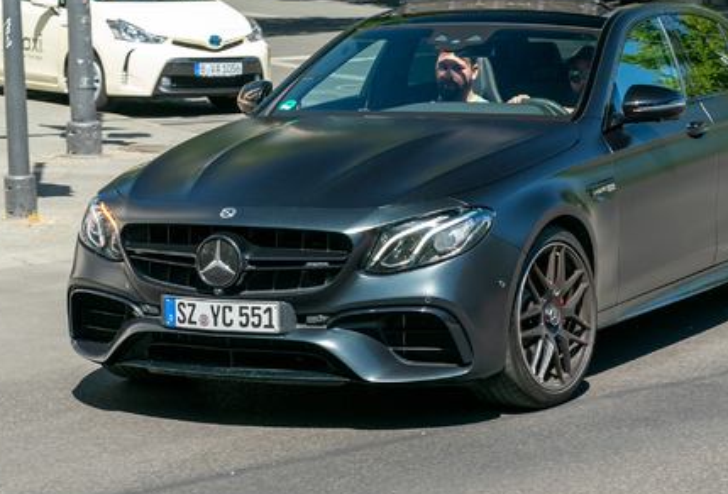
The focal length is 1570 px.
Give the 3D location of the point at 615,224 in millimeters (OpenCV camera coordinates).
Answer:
(979, -89, 6065)

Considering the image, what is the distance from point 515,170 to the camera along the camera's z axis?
18.3 ft

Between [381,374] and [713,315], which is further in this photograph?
[713,315]

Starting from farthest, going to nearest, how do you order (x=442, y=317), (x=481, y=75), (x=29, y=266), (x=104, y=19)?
(x=104, y=19) > (x=29, y=266) > (x=481, y=75) > (x=442, y=317)

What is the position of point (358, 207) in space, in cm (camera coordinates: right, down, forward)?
(-2, -13, 525)

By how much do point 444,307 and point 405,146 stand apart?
2.52 ft

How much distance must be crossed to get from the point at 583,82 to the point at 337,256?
1.59m

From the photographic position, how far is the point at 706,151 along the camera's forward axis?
6758 millimetres

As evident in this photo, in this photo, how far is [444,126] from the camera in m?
6.00

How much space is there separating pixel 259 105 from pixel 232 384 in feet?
4.20

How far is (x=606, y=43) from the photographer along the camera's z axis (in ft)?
21.0

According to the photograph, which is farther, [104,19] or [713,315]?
[104,19]

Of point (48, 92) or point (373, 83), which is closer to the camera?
point (373, 83)

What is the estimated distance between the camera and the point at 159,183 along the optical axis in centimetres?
574

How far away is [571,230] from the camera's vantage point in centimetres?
584

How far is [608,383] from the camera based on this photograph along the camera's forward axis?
6.15 metres

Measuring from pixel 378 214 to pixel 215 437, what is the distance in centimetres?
102

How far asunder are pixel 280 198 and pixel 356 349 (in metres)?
0.59

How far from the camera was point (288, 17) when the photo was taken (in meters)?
30.3

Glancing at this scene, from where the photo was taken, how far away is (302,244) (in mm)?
5281

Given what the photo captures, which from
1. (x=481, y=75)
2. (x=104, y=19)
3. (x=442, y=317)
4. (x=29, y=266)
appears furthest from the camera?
(x=104, y=19)

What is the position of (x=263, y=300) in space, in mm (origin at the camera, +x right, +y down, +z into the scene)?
(-337, 178, 5276)

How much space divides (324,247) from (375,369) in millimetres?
443
